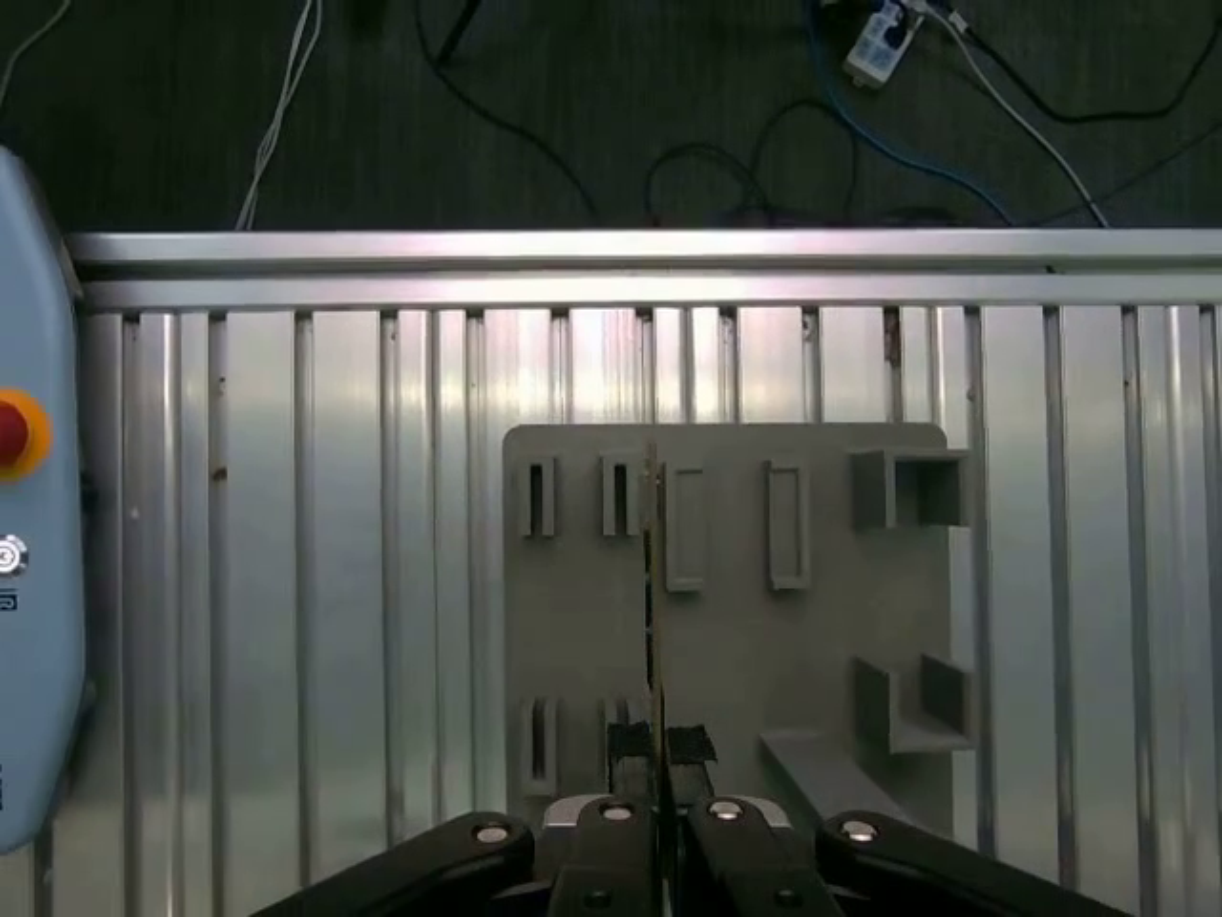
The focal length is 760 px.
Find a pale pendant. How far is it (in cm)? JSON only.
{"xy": [41, 629], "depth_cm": 30.6}
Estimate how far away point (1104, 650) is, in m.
0.362
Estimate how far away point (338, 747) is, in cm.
34.7
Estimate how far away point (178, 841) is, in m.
0.344
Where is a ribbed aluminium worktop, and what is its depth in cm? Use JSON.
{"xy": [287, 575], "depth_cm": 34.9}
